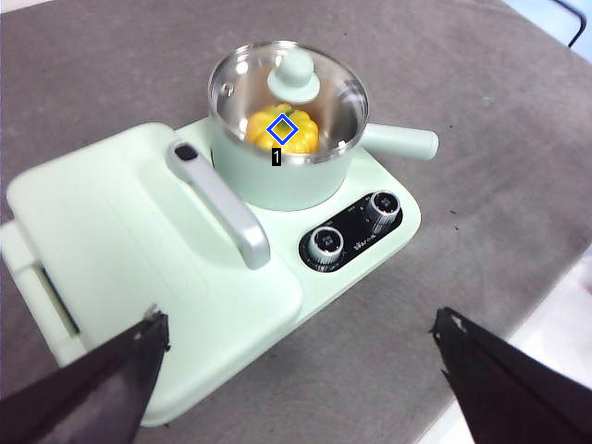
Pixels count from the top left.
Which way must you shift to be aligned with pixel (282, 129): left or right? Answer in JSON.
{"value": "left"}
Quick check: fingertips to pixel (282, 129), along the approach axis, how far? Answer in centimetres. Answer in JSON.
{"value_cm": 33.2}
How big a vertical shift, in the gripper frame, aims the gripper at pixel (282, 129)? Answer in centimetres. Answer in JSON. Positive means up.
{"up_cm": 0.9}
